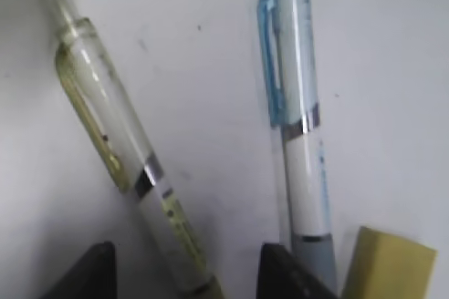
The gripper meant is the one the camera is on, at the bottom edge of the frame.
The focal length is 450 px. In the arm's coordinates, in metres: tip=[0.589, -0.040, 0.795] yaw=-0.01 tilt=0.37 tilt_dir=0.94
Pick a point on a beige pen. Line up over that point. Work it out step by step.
Beige pen: pixel (151, 201)
Where the gripper would land: (172, 265)
Offset right in the picture ≈ -0.006 m
Offset up in the picture ≈ 0.020 m
Picture right, in the arm's axes = (cos(yaw), sin(yaw)) = (cos(-0.01), sin(-0.01)) = (1.000, -0.010)
Picture up, in the arm's axes = (-sin(yaw), cos(yaw)) = (0.010, 1.000)
Move = offset right × picture right + offset up × picture up = -0.006 × (1.000, -0.010) + 0.020 × (0.010, 1.000) = (-0.006, 0.020) m
New position = tip + move = (0.589, -0.040) + (-0.006, 0.020) = (0.583, -0.020) m
Length of the move = √((-0.006)² + 0.020²) = 0.021 m
Lined up already (within 0.02 m)? 0.021 ≥ 0.02, so no
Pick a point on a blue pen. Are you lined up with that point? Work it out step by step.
Blue pen: pixel (297, 149)
Where the gripper would land: (172, 265)
Offset right in the picture ≈ 0.044 m
Offset up in the picture ≈ 0.036 m
Picture right, in the arm's axes = (cos(yaw), sin(yaw)) = (cos(-0.01), sin(-0.01)) = (1.000, -0.010)
Picture up, in the arm's axes = (-sin(yaw), cos(yaw)) = (0.010, 1.000)
Move = offset right × picture right + offset up × picture up = 0.044 × (1.000, -0.010) + 0.036 × (0.010, 1.000) = (0.044, 0.036) m
New position = tip + move = (0.589, -0.040) + (0.044, 0.036) = (0.633, -0.004) m
Length of the move = √(0.044² + 0.036²) = 0.057 m
Lined up (within 0.02 m)? 0.057 ≥ 0.02, so no
